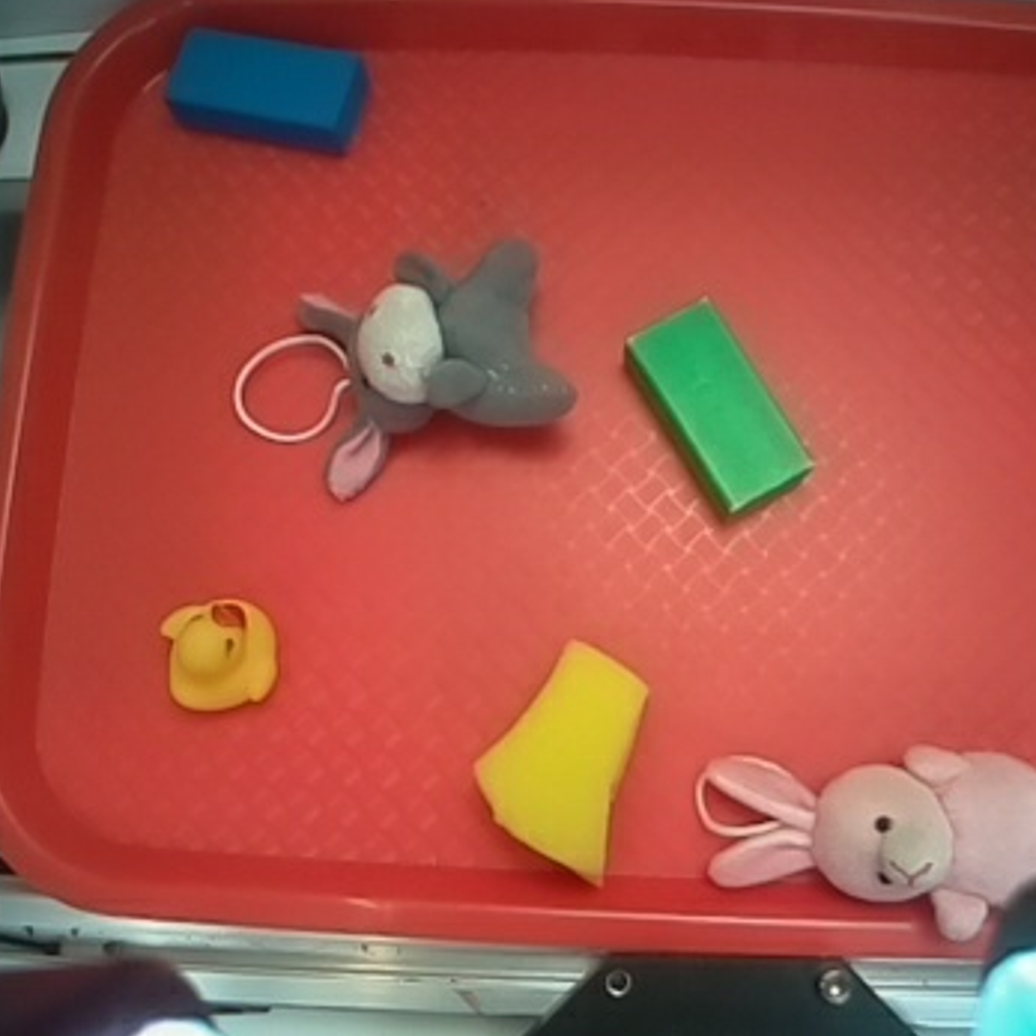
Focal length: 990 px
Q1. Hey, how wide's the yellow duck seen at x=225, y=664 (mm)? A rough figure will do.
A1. 29

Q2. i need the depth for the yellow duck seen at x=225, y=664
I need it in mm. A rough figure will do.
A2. 276

